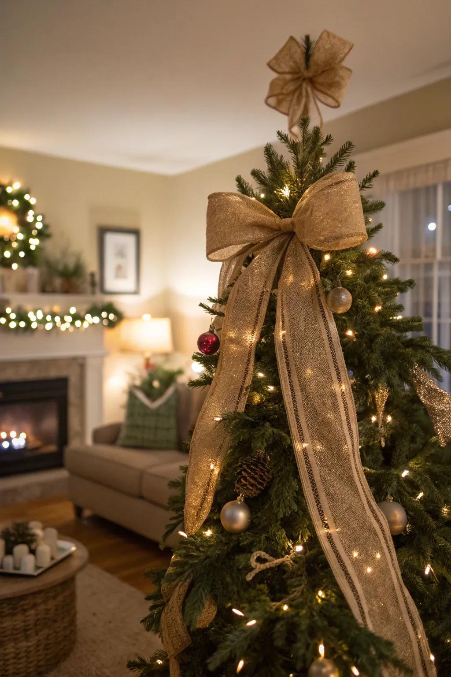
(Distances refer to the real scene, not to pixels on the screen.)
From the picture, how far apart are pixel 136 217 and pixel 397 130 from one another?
8.76 feet

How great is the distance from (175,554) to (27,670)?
1366 millimetres

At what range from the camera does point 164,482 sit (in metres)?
3.27

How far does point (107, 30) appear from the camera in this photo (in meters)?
2.72

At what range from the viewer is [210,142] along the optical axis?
4.55 m

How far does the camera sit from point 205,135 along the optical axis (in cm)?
438

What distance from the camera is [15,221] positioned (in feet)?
14.9

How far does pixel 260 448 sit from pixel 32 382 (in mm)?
3803

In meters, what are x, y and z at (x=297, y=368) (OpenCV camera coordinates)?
(0.15, 0.06, 1.19)

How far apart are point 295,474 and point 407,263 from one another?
277 centimetres

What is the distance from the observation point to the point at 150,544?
3574 millimetres

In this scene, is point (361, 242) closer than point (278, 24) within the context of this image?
Yes

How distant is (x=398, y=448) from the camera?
4.79 feet

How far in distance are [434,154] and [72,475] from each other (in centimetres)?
314

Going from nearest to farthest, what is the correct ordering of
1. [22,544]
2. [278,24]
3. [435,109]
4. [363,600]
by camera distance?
1. [363,600]
2. [22,544]
3. [278,24]
4. [435,109]

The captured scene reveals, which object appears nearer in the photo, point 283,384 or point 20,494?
point 283,384

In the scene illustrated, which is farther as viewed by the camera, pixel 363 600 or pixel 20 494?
pixel 20 494

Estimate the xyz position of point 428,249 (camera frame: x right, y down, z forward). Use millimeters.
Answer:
(1257, -553, 3576)

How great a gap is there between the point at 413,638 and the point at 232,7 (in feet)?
8.13

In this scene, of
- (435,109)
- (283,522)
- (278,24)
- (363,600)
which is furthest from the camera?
(435,109)

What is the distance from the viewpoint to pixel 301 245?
1.28 meters

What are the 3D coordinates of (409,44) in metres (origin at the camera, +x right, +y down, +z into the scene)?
(0.91, -1.46, 2.86)

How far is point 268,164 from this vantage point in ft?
4.71
